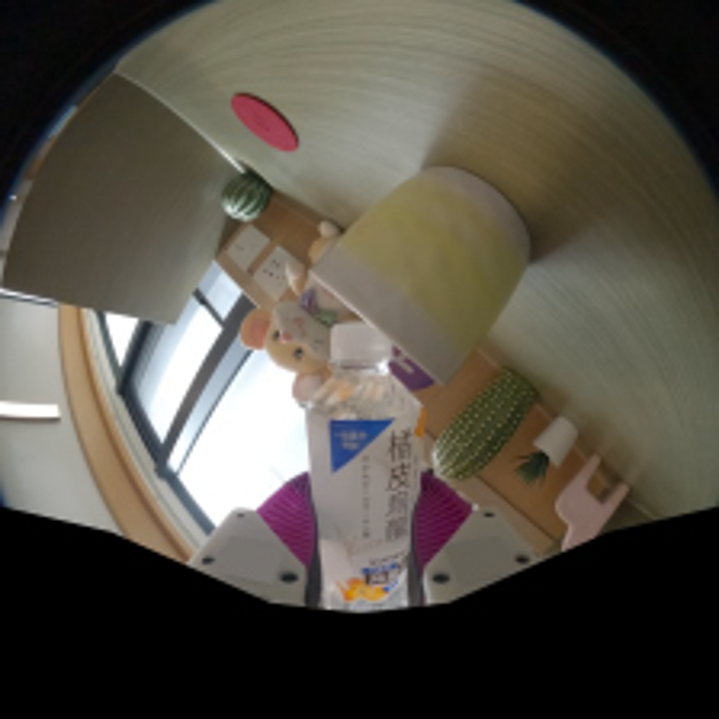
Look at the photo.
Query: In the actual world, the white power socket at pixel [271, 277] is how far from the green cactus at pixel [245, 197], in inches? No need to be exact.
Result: 7 in.
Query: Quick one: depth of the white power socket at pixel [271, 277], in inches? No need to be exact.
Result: 21 in.
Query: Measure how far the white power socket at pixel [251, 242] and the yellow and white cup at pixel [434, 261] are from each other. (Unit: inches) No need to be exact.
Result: 22 in.
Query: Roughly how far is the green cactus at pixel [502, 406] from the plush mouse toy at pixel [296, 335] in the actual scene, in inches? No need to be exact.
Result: 12 in.
